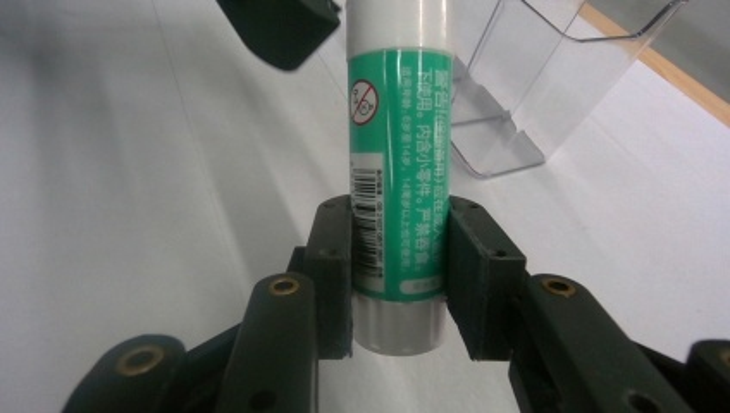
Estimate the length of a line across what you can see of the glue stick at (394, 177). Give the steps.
True size ≈ 2.1 cm
Endpoints: (352, 178), (448, 176)
Apparent size = √((448 − 352)² + (178 − 176)²) = 96 px
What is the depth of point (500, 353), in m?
0.07
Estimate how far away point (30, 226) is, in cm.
14.8
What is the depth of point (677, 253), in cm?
20.8
